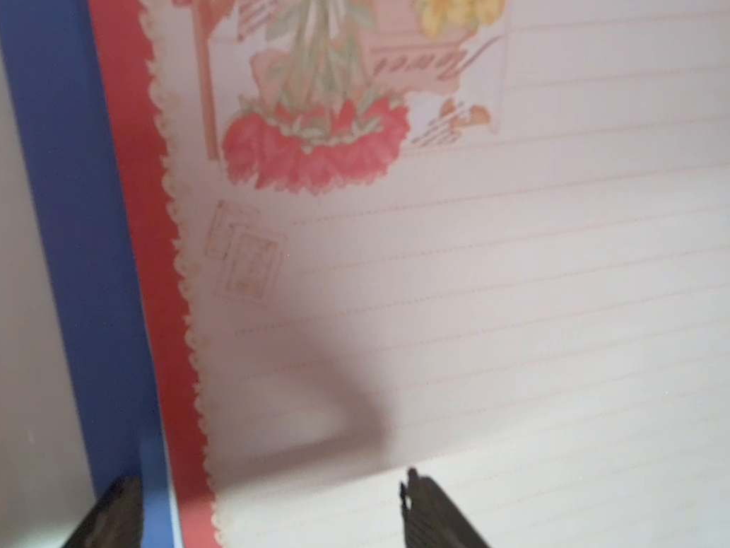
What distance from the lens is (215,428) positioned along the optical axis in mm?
98

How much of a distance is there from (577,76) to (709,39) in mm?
28

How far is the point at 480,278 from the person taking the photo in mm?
105

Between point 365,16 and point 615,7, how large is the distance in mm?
47

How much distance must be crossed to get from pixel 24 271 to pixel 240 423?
0.05 m

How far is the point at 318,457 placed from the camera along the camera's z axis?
0.11m

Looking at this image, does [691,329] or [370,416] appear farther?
[691,329]

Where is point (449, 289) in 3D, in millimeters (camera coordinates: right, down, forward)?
(16, 3, 104)

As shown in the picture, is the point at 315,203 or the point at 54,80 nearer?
the point at 54,80

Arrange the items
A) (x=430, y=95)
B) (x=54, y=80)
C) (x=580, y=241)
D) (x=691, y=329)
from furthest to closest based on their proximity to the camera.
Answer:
(x=691, y=329) > (x=580, y=241) > (x=430, y=95) > (x=54, y=80)

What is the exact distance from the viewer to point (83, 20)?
6.1 cm

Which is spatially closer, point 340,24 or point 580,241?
point 340,24

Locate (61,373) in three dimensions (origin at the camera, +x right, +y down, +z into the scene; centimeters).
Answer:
(-5.7, 1.8, 8.1)

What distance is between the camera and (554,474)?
13.5cm

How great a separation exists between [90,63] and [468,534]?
92 millimetres

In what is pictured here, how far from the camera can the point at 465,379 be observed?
11.5cm

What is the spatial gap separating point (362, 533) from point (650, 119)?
4.14 inches

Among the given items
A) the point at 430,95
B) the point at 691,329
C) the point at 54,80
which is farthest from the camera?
the point at 691,329

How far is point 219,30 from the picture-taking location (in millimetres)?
68

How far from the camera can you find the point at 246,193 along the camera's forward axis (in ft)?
0.27

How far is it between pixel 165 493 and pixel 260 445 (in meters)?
0.02

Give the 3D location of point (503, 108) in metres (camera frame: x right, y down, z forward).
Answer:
(0.024, -0.028, 0.091)

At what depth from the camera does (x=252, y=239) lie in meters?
0.09
